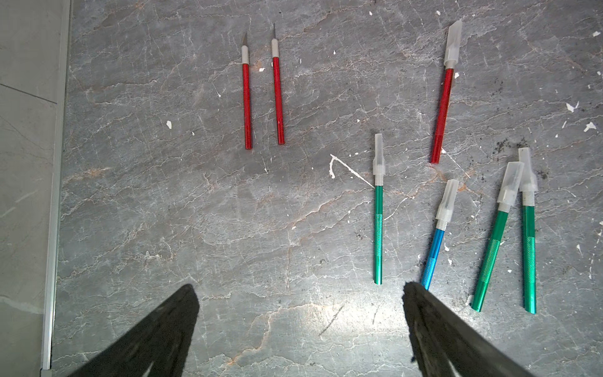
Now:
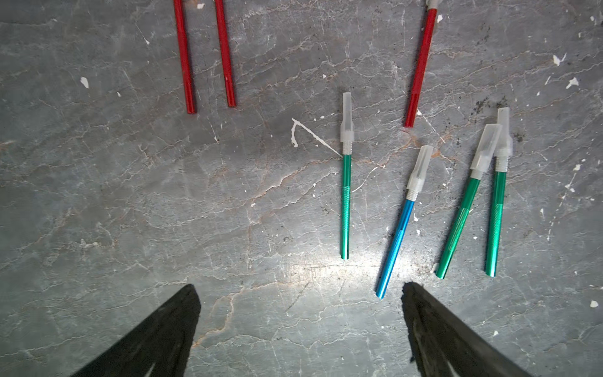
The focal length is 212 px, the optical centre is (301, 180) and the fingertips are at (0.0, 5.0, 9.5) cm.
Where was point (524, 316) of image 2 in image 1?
[576, 363]
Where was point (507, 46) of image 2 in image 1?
[521, 96]
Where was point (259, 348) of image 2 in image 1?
[292, 372]
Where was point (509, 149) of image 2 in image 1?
[534, 185]
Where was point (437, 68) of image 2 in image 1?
[457, 114]
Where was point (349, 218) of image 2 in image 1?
[382, 244]
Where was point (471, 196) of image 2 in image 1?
[500, 228]
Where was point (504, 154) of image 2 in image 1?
[529, 189]
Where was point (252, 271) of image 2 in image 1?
[290, 291]
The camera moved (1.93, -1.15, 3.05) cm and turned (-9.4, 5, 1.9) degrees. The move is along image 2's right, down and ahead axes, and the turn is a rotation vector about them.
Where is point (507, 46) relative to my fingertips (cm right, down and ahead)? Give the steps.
Same point in image 1: (521, 96)
Lens distortion: small
Without the rotation = (521, 96) rotated by (9.4, -5, -1.9) degrees = (498, 55)
Shift in x = 498 − 507 = -9 px, too small to triangulate
Estimated depth ≈ 18.9 cm
Right of the camera ≈ 18.5 cm
Down from the camera ≈ -11.2 cm
Offset = (right, down, depth) − fingertips = (18.5, -11.2, 18.9) − (0.0, 5.0, 9.5) = (18.5, -16.2, 9.4) cm
Between the fingers? no
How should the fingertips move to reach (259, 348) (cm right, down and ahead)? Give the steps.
Same point in image 1: (292, 372)
Lens distortion: small
Without the rotation = (292, 372) rotated by (9.4, -5, -1.9) degrees = (281, 318)
Shift in y = 318 − 348 = -30 px
Pixels from centre = 318 − 180 = 138 px
Depth = (focal length × move down − pixels from centre × move ahead) ÷ shift = (212 × (-1.15) − 138 × 3.05) ÷ (-30) = (-243.8 − 420.9) ÷ (-30) = -664.7 ÷ (-30) = 22.2 cm
Right of the camera ≈ -4.4 cm
Down from the camera ≈ 16.5 cm
Offset = (right, down, depth) − fingertips = (-4.4, 16.5, 22.2) − (0.0, 5.0, 9.5) = (-4.4, 11.5, 12.7) cm
Between the fingers? no
